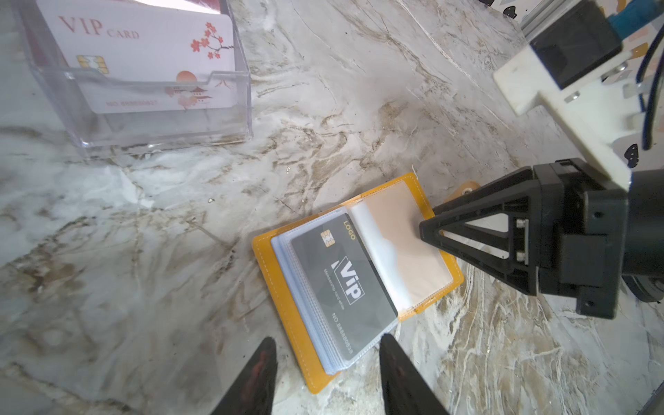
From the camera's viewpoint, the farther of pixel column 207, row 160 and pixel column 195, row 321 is pixel column 207, row 160.
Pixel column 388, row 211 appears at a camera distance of 20.4 centimetres.
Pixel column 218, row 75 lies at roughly 16.6 centimetres from the camera.
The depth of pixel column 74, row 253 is 12.9 centimetres.
